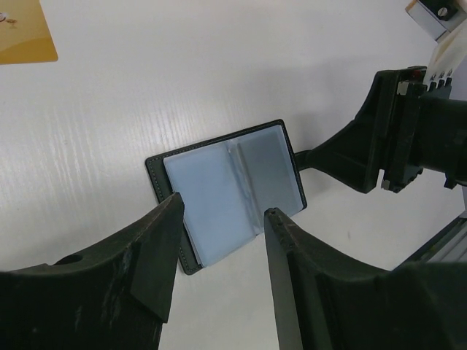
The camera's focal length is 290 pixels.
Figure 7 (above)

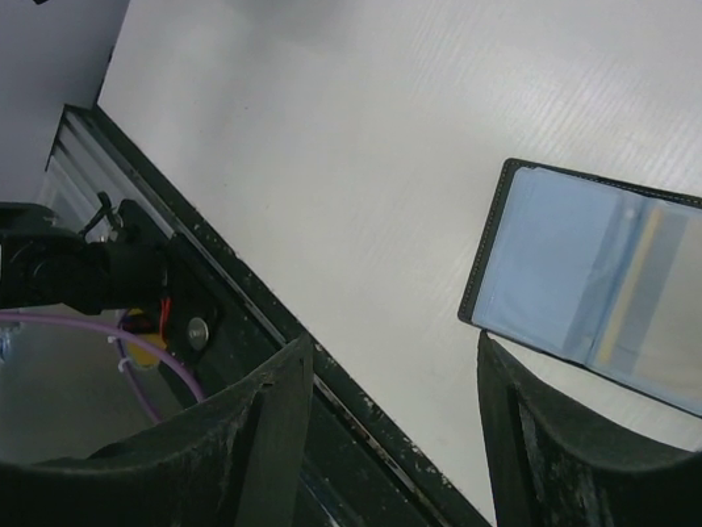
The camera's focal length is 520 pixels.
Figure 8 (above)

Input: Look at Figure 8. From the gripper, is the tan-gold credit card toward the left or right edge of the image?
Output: right
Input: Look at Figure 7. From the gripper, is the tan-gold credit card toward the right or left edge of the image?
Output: left
